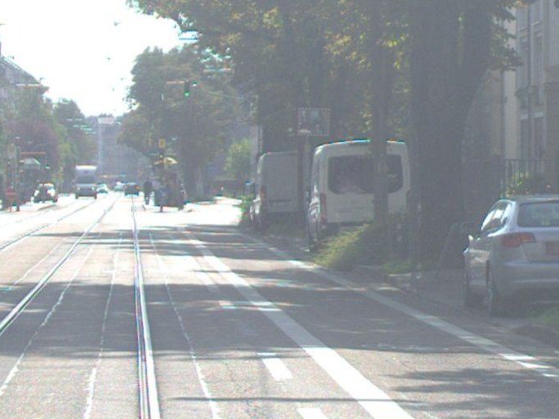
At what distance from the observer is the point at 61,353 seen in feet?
77.3

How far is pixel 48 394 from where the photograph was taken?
19031 mm

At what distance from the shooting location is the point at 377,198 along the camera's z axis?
60159mm

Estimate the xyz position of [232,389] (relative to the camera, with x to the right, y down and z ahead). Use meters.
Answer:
(-0.32, 1.24, 19.70)

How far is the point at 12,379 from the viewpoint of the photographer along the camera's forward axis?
812 inches

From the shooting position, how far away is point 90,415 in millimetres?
17730

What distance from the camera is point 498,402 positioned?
18636 millimetres

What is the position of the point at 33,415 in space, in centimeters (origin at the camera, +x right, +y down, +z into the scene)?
(-152, 127, 1761)

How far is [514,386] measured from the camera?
20.4 m

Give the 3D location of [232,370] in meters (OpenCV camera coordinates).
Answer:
(-0.35, 1.22, 21.72)

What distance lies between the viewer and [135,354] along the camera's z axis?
77.5 ft

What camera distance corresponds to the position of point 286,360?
22.7 metres
